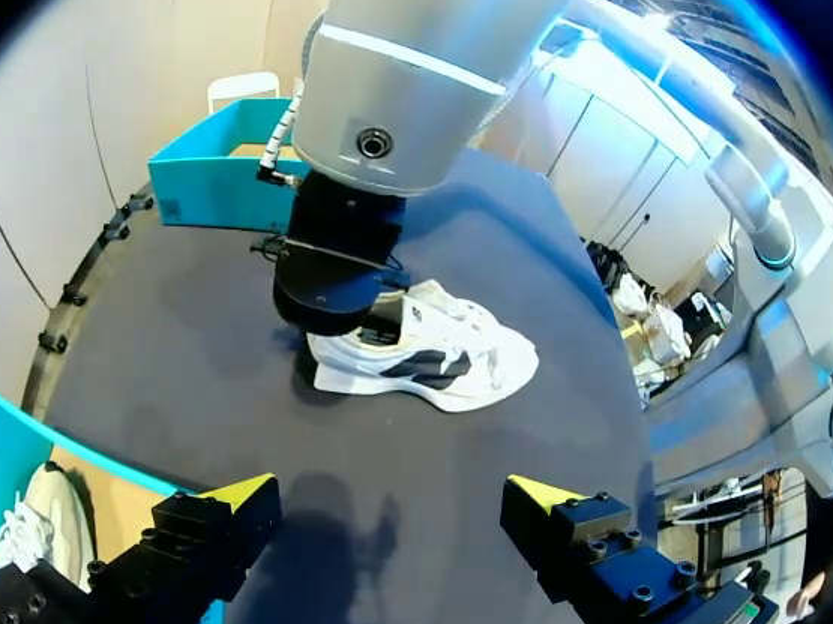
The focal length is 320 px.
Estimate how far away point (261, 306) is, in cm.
39.5
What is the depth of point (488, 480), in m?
0.345
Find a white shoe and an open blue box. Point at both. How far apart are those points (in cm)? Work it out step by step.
White shoe: at (443, 357), depth: about 31.9 cm
Open blue box: at (219, 195), depth: about 39.5 cm
Difference across the image: about 41.2 cm
Depth difference = 39.5 - 31.9 = 7.6 cm
Straight-line distance = sqrt(difference across the image^2 + depth difference^2) = sqrt(41.2^2 + 7.6^2) = 41.9 cm
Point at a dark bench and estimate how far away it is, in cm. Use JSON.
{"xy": [159, 338], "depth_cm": 33.7}
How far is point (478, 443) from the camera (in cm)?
36.7
